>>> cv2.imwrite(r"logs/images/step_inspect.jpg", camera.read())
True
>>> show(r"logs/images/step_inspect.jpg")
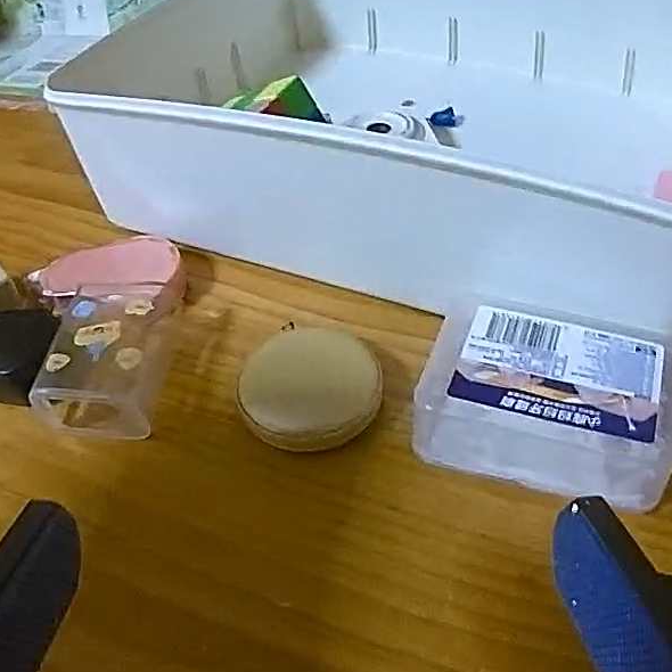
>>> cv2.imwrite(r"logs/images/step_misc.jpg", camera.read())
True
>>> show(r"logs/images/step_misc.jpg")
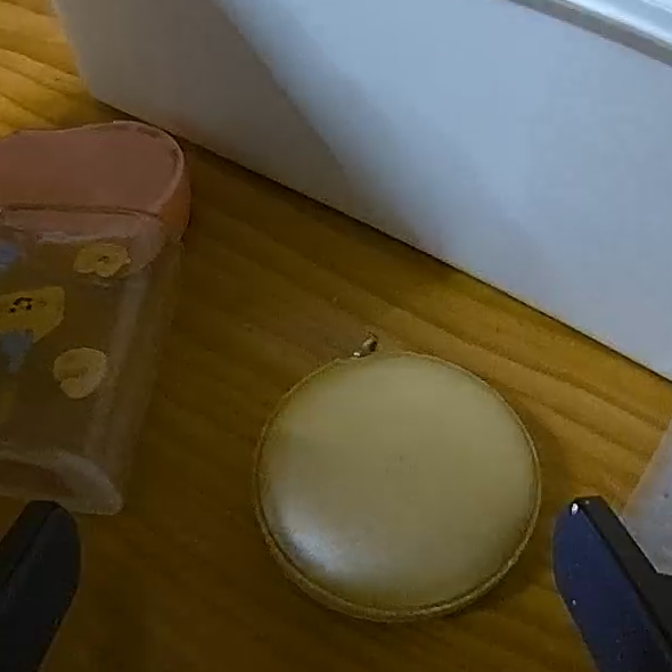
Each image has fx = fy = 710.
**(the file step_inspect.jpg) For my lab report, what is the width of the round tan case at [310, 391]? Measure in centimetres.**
That'd be about 5 cm.

